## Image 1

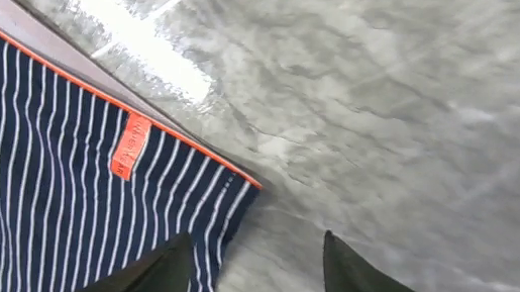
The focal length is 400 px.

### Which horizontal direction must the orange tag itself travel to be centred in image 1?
right

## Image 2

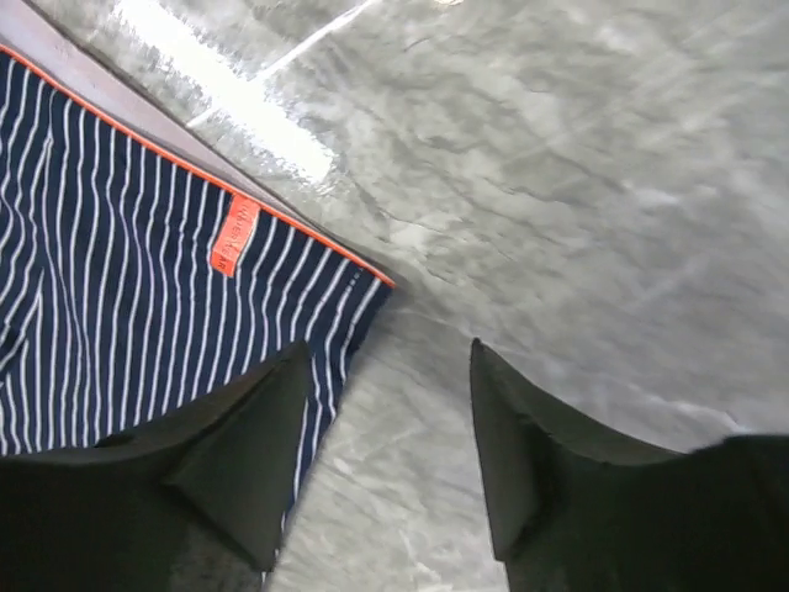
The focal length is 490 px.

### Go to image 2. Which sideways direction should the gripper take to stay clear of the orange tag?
right

